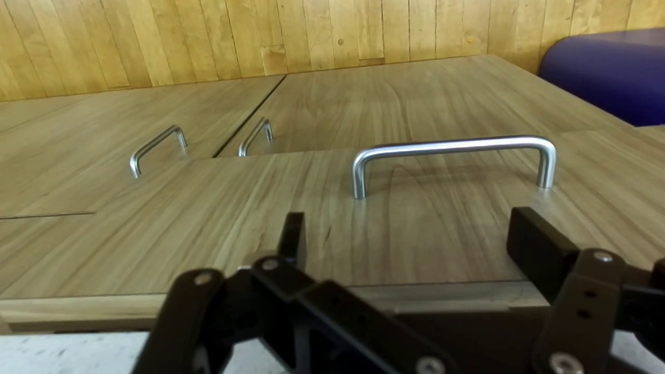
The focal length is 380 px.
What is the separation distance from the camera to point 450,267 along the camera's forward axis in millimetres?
163

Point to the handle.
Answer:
(452, 147)

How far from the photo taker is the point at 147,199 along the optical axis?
0.237 metres

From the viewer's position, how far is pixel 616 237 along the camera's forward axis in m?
0.171

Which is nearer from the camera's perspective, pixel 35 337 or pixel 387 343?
pixel 387 343

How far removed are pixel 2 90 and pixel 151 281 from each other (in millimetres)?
1168

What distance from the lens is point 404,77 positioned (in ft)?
2.256

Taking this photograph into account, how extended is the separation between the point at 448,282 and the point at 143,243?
149 millimetres

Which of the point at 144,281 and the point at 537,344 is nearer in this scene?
the point at 537,344

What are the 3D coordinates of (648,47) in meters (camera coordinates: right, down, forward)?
(0.507, -0.226, 0.617)

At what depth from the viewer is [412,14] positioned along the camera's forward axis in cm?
84.8

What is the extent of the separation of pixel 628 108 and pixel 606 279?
0.582 metres

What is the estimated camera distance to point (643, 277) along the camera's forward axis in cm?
11.5

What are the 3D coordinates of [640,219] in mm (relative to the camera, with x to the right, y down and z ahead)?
(144, 15, 180)

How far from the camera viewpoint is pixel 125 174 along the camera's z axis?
39.1 cm

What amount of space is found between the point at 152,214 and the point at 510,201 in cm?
20.1

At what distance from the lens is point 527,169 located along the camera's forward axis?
239 mm

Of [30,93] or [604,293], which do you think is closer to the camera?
[604,293]
